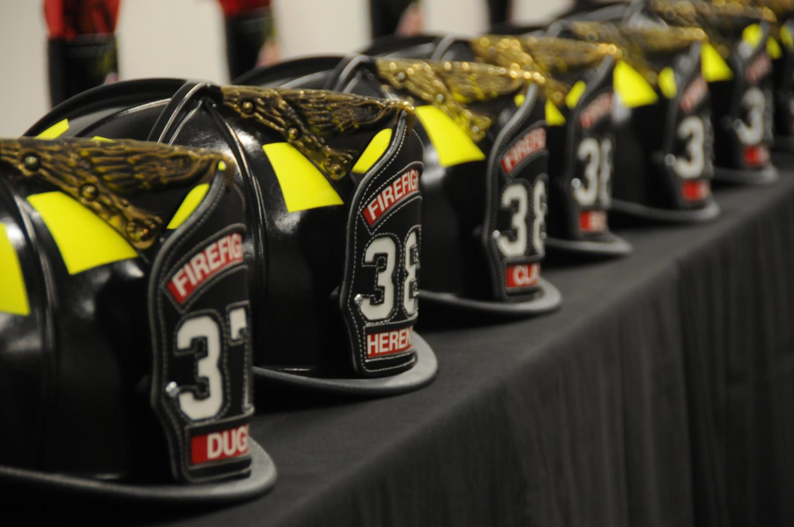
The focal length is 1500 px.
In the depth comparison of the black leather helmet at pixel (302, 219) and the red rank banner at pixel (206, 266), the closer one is the red rank banner.
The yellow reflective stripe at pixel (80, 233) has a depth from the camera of 83.5 cm.
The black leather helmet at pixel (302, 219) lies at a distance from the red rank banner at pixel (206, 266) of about 14.1 cm.
